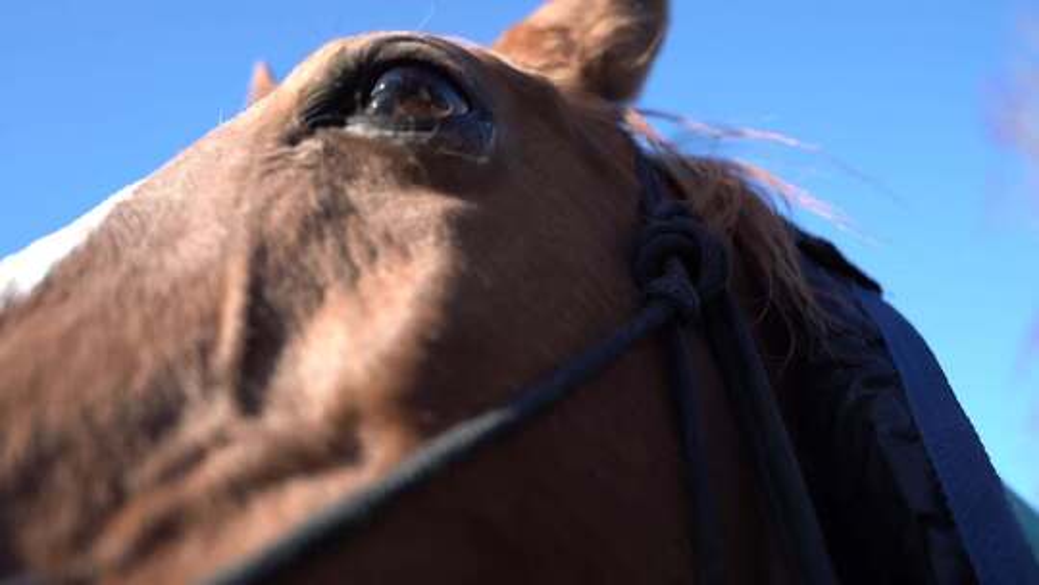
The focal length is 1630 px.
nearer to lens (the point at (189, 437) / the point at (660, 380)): the point at (189, 437)
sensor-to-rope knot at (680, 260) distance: 0.699 metres
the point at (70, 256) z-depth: 0.617 metres
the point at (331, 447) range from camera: 0.575 metres
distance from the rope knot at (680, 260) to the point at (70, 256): 0.253 metres
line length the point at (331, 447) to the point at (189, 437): 0.050 metres
